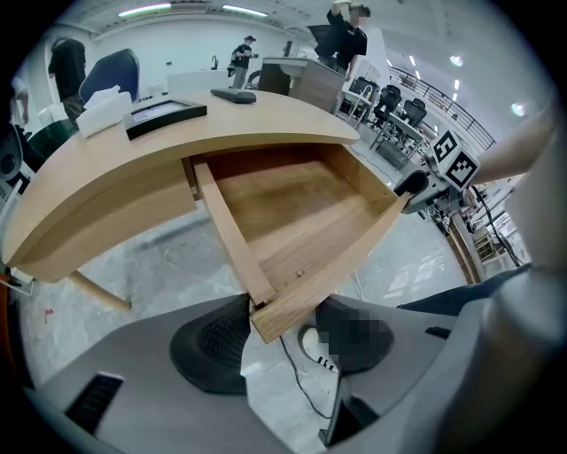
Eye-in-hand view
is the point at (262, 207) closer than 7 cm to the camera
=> No
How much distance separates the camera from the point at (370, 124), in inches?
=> 93.7 in
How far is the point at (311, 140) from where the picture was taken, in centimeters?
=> 18.8 cm
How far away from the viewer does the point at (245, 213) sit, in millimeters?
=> 155 mm
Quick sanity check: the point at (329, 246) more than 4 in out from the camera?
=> Yes
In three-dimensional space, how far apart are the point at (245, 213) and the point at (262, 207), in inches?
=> 0.9 in
